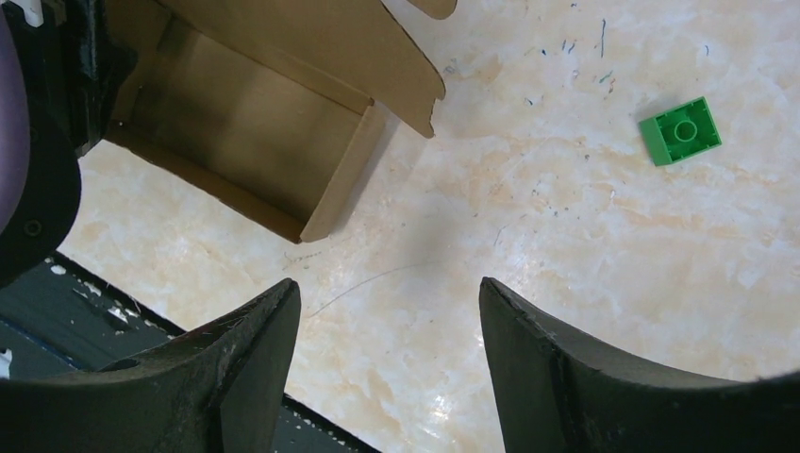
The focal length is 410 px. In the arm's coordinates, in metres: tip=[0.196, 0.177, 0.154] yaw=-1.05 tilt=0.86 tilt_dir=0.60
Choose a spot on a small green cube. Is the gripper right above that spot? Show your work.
Small green cube: at (678, 132)
Where the gripper would land: (412, 255)
Gap right in the picture ≈ 0.169 m
Gap up in the picture ≈ 0.081 m
Picture right, in the arm's axes = (cos(yaw), sin(yaw)) = (cos(-1.05), sin(-1.05)) = (0.498, -0.867)
Picture up, in the arm's axes = (-sin(yaw), cos(yaw)) = (0.867, 0.498)
Move = gap right × picture right + gap up × picture up = 0.169 × (0.498, -0.867) + 0.081 × (0.867, 0.498) = (0.154, -0.106) m
Goal = tip + move = (0.196, 0.177) + (0.154, -0.106) = (0.350, 0.071) m
Distance to move = √(0.154² + (-0.106)²) = 0.187 m
Lined up (within 0.02 m)? 0.187 ≥ 0.02, so no
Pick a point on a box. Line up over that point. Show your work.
Box: at (245, 110)
Where the gripper would land: (412, 255)
Gap right in the picture ≈ -0.120 m
Gap up in the picture ≈ 0.105 m
Picture right, in the arm's axes = (cos(yaw), sin(yaw)) = (cos(-1.05), sin(-1.05)) = (0.498, -0.867)
Picture up, in the arm's axes = (-sin(yaw), cos(yaw)) = (0.867, 0.498)
Move = gap right × picture right + gap up × picture up = -0.120 × (0.498, -0.867) + 0.105 × (0.867, 0.498) = (0.031, 0.156) m
Goal = tip + move = (0.196, 0.177) + (0.031, 0.156) = (0.227, 0.333) m
Distance to move = √(0.031² + 0.156²) = 0.159 m
Lined up already (within 0.02 m)? 0.159 ≥ 0.02, so no
